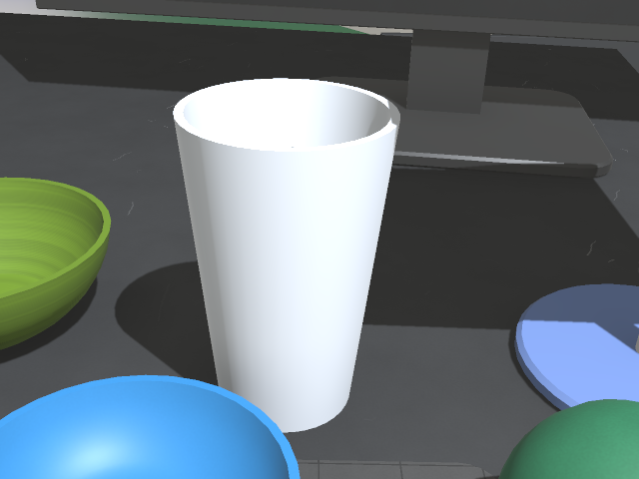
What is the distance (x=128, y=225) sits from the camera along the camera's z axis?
40.9cm

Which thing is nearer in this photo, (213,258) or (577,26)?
(213,258)

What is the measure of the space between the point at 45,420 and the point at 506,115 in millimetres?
423

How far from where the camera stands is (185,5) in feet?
1.779

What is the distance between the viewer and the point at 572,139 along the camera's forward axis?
1.708ft

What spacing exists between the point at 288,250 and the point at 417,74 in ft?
1.184

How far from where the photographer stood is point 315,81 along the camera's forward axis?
269mm

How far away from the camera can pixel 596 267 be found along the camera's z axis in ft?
1.253

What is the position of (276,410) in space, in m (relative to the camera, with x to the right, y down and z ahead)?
(-0.015, 0.060, 0.263)

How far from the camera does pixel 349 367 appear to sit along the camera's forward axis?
0.890 ft

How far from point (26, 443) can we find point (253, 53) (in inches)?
22.24

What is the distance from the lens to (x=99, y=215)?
33.1cm

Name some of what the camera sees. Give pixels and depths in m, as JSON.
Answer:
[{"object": "cup", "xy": [286, 234], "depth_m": 0.223}]

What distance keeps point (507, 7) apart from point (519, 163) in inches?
4.53

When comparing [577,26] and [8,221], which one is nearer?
[8,221]

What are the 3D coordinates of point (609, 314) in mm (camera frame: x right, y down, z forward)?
(127, 33, 329)

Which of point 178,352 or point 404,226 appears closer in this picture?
point 178,352

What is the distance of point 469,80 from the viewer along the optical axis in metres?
0.552
